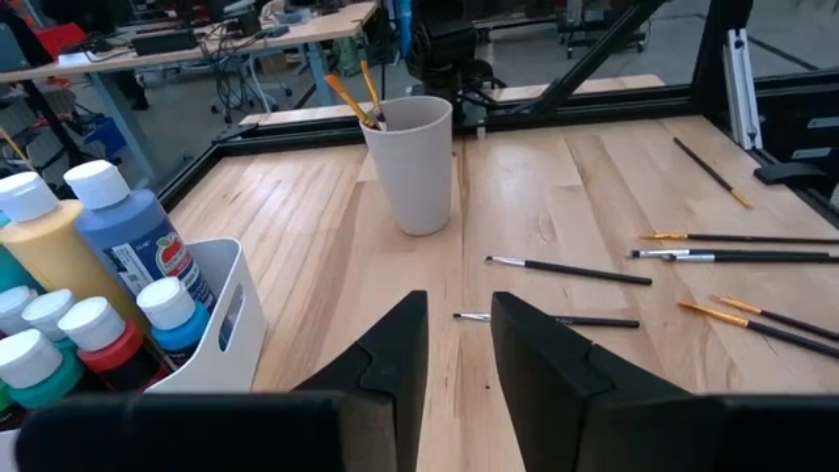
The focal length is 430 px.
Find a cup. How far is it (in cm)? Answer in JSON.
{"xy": [409, 148], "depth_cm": 36.2}
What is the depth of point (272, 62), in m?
3.557
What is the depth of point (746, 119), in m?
0.502
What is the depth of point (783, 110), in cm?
56.0
